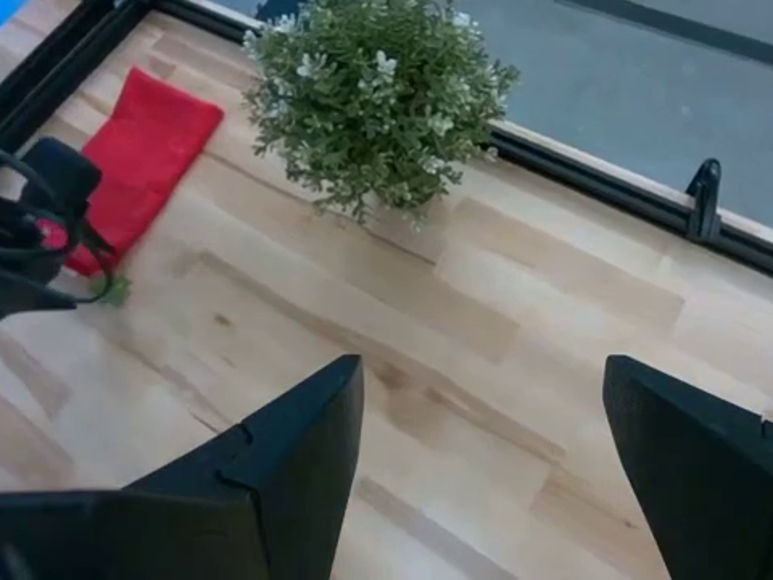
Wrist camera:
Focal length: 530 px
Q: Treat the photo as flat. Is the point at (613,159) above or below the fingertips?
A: Above.
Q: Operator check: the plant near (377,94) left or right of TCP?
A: Left.
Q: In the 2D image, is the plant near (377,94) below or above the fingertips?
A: Above.
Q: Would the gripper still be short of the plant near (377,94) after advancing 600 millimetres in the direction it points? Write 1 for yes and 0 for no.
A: 0
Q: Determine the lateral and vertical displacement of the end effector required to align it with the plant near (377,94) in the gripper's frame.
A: Left 56 millimetres, then up 56 millimetres.
